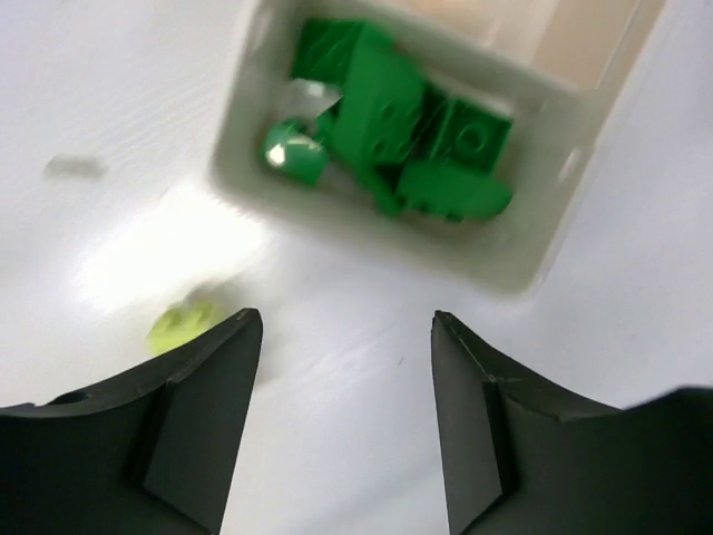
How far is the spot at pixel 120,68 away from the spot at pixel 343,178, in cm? 13.1
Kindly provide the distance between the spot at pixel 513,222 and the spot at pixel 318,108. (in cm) 11.9
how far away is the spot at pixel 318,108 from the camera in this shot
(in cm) 23.7
